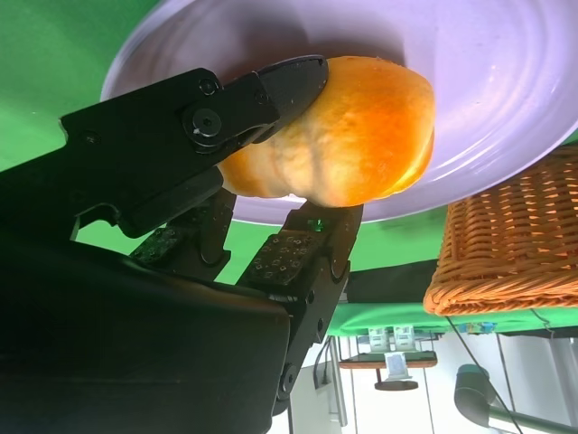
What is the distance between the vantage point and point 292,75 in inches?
3.74

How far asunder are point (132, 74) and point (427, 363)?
3.078 ft

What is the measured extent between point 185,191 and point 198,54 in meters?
0.075

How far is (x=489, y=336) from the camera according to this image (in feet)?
5.404

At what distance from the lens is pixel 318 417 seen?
117.3cm

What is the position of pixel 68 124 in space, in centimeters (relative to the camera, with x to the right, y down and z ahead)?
(-4.2, -1.7, 6.4)

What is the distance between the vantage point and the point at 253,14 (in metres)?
0.113

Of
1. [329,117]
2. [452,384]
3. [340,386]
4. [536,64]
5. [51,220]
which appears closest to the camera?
[51,220]

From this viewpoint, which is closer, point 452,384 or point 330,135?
point 330,135

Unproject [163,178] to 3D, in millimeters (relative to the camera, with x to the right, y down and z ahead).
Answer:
(-27, -8, 73)

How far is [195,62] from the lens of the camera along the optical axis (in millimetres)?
130

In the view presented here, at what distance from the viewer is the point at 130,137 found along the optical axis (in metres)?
0.070

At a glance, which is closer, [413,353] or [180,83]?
[180,83]

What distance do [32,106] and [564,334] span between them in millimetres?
1363

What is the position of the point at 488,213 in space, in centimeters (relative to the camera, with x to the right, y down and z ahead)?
(11.9, -0.1, 21.4)

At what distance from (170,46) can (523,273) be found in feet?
0.642

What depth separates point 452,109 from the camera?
16.5 cm

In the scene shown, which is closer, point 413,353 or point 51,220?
point 51,220

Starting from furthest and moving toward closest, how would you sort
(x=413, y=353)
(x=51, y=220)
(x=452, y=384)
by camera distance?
1. (x=452, y=384)
2. (x=413, y=353)
3. (x=51, y=220)

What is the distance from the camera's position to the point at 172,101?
0.247ft

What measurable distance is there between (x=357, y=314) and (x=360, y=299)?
3.4 centimetres

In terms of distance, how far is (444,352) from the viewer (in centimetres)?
172.4

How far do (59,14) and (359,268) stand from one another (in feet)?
1.512
